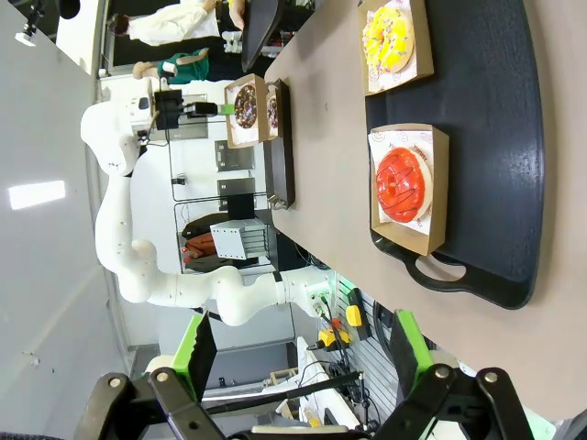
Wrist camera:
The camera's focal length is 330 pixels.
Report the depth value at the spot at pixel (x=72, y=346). 96.3 in
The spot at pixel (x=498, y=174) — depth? 11.0 in
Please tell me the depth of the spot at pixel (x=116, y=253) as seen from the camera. 32.1 in
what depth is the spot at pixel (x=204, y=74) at 101.3 in
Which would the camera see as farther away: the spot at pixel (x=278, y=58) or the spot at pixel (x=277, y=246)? the spot at pixel (x=277, y=246)
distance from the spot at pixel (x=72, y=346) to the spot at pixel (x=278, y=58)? 116.7 in
